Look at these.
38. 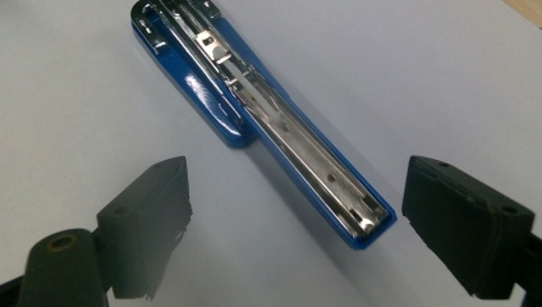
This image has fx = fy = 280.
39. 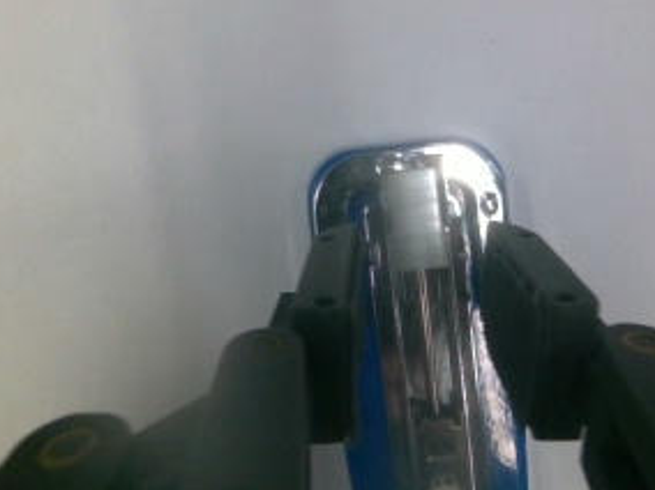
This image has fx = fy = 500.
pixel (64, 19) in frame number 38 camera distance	21.1cm
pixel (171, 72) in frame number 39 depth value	15.8cm
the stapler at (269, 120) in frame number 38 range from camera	14.1cm
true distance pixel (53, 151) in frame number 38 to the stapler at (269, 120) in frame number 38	13.8cm
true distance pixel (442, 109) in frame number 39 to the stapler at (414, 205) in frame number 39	4.4cm
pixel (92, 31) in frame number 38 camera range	20.7cm
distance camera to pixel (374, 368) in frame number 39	12.6cm
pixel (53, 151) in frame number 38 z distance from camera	17.1cm
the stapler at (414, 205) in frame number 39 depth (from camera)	12.3cm
